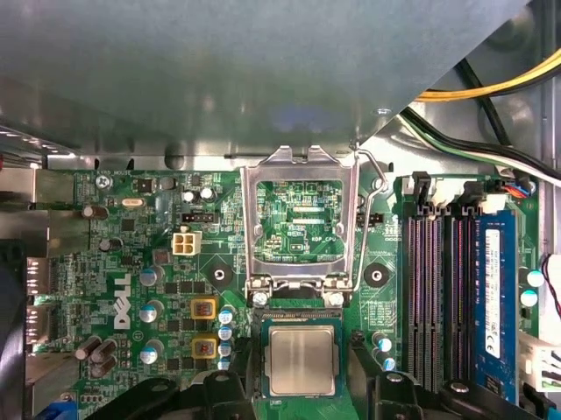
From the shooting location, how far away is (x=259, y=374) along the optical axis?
157mm

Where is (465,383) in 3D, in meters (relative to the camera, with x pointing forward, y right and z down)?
(0.105, 0.057, 0.052)

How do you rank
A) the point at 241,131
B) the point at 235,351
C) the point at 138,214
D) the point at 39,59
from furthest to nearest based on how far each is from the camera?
the point at 138,214
the point at 235,351
the point at 241,131
the point at 39,59

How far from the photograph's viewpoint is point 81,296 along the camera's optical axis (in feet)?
0.539

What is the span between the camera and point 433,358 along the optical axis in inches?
6.40

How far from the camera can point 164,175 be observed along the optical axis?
0.166m

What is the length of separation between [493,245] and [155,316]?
0.501ft

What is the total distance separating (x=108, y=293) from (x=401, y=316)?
141mm

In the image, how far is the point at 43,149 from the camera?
153mm

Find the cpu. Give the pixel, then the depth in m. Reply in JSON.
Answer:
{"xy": [302, 360], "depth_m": 0.156}

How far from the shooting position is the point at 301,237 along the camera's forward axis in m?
0.166

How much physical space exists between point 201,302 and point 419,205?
0.359 feet

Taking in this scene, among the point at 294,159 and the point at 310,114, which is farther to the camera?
the point at 294,159

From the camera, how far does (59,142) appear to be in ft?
0.465

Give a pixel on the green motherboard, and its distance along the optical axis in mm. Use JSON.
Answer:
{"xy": [132, 254], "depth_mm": 165}

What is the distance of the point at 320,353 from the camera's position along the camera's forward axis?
156 millimetres

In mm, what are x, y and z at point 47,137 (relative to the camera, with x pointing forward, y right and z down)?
(135, -92, -30)

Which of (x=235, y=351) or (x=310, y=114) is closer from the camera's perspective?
(x=310, y=114)

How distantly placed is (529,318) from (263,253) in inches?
5.13
